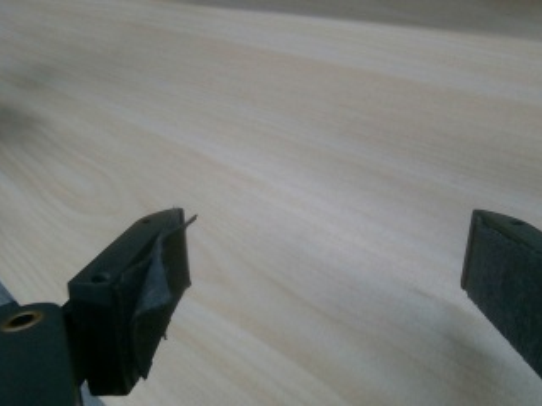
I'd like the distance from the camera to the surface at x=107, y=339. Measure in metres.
around 0.065 metres
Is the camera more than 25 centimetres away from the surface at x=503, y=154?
no
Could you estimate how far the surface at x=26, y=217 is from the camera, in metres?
around 0.223 metres
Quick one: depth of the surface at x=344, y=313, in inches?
around 5.3 inches
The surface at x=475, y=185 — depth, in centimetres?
around 14.3 centimetres
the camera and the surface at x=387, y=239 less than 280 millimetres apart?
yes
